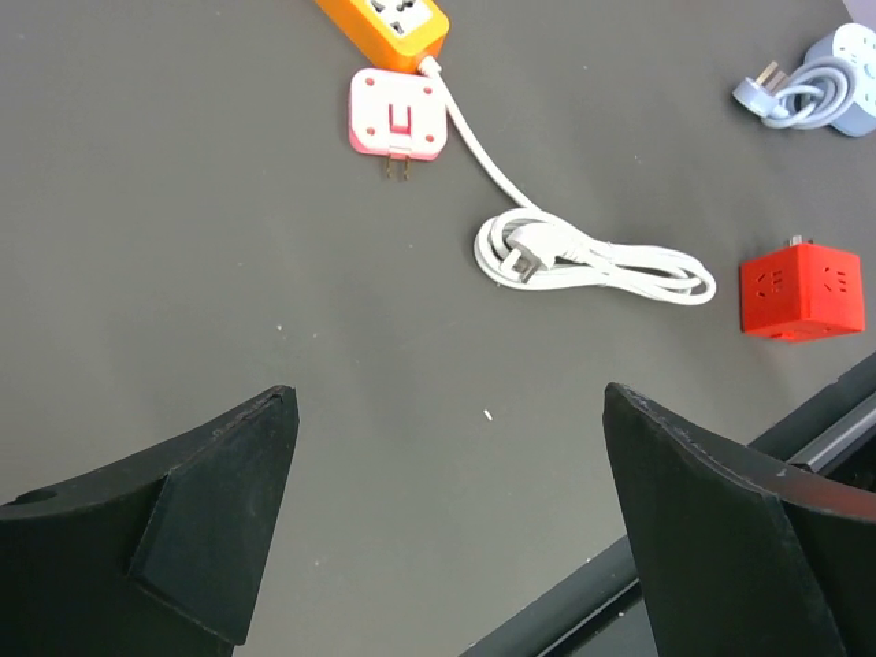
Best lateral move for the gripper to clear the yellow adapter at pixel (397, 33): right.
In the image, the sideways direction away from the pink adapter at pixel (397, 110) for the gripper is right.
